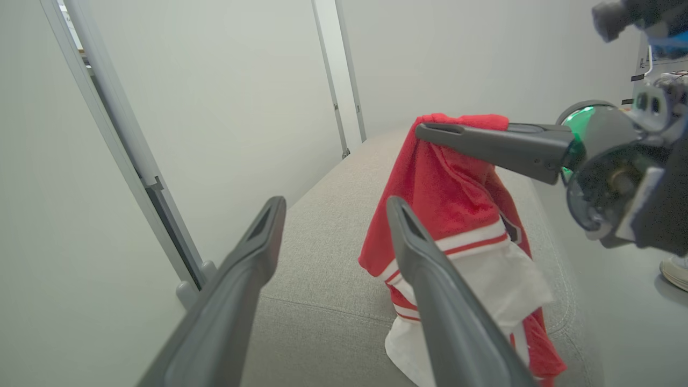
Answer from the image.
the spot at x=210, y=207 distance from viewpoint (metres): 0.743
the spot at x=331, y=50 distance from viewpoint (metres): 1.336
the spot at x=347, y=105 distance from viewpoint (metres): 1.455
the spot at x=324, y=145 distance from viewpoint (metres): 1.376
